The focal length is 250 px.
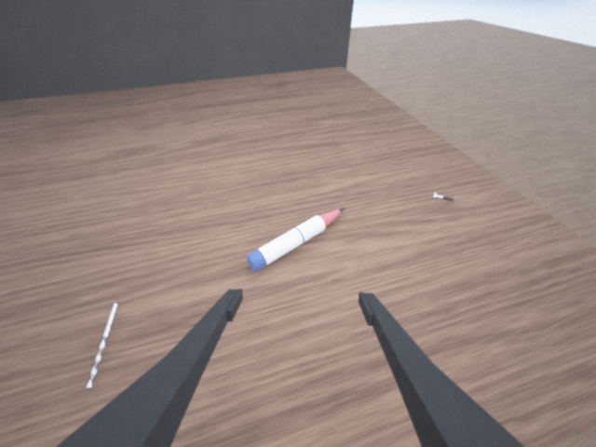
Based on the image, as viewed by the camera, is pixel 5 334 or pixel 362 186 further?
pixel 362 186

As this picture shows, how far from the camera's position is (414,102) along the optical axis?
2.009 meters

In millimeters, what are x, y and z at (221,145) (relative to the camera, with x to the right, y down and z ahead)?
(-122, -124, 405)

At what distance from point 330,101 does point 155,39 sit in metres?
0.394

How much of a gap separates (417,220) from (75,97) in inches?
28.49

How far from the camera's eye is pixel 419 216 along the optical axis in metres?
0.292

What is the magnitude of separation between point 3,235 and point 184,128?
0.908 ft

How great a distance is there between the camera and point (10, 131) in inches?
17.54

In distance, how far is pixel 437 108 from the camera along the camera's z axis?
6.339ft

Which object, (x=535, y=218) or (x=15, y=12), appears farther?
(x=15, y=12)

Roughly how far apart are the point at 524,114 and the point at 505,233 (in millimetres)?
2272

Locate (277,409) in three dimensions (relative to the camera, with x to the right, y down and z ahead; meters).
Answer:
(-0.014, 0.123, 0.169)

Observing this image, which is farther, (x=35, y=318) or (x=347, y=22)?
(x=347, y=22)

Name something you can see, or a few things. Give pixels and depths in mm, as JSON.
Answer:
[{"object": "bolt", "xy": [442, 197], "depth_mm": 307}, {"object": "marker", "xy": [290, 240], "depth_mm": 248}]

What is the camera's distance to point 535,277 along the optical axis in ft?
0.772

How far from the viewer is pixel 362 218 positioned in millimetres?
291

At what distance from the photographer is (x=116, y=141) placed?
0.419 m

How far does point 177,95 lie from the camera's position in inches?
21.82
